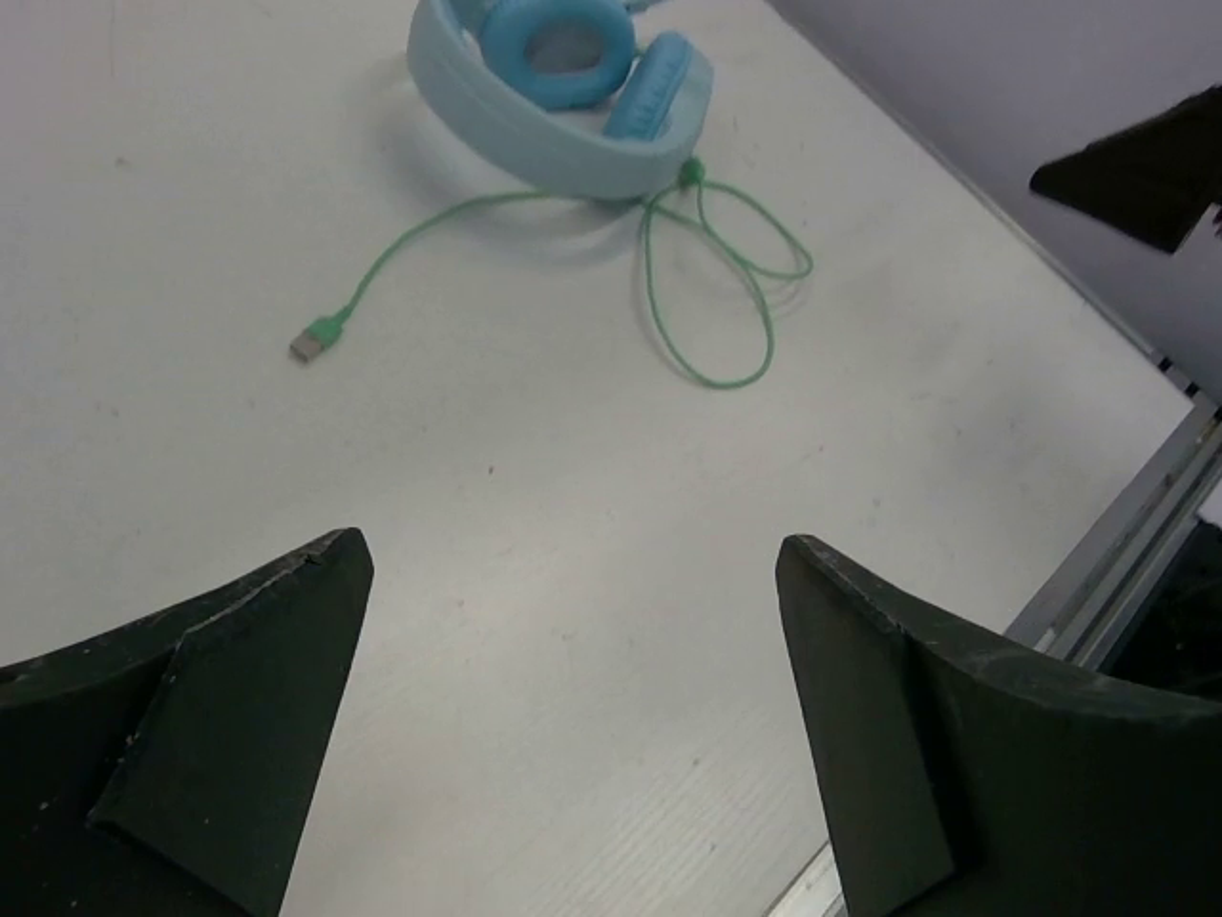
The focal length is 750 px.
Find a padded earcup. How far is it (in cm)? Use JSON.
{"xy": [638, 115], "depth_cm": 46.3}
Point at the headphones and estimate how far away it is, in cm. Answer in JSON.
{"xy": [558, 56], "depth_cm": 52.6}
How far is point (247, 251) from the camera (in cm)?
42.1
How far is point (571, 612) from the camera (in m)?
0.381
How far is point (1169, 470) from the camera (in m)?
0.554
